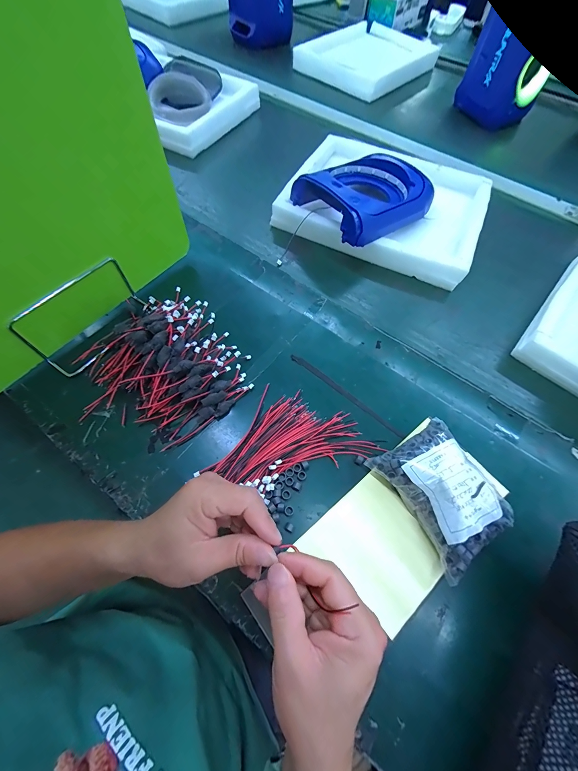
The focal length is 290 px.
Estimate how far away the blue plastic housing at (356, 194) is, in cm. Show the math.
Edges: (294, 206), (418, 169)
Real size ≈ 23.1 cm
Size in pixels = √((418 - 294)² + (206 - 169)²) = 129 px
Depth = focal length · real size / size in pixels = 290 · 23.1 / 129 = 51.9 cm
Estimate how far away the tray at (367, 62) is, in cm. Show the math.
Edges: (292, 67), (440, 47)
Real size ≈ 43.1 cm
Size in pixels = √((440 - 292)² + (67 - 47)²) = 149 px
Depth = focal length · real size / size in pixels = 290 · 43.1 / 149 = 83.9 cm
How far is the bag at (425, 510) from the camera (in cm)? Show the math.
Edges: (367, 460), (456, 585)
Real size ≈ 16.8 cm
Size in pixels = √((456 - 367)² + (585 - 460)²) = 153 px
Depth = focal length · real size / size in pixels = 290 · 16.8 / 153 = 31.8 cm
